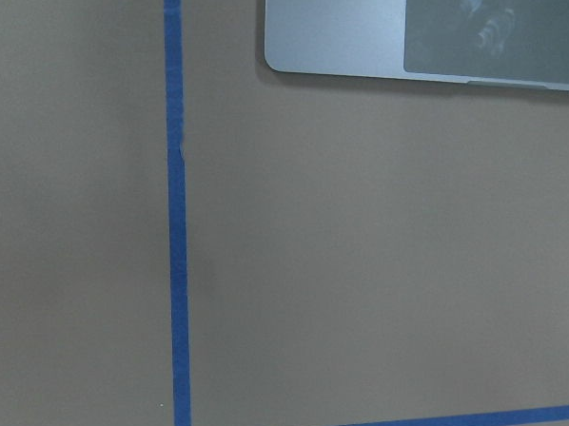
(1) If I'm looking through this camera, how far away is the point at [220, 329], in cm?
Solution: 26.6 cm
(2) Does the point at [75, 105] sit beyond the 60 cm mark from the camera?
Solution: no
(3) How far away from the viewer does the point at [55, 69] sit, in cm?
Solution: 25.0 cm
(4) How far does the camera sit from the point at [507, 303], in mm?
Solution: 285 mm
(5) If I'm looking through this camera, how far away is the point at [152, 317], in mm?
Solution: 262 mm
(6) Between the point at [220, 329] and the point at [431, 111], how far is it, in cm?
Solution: 18.6 cm
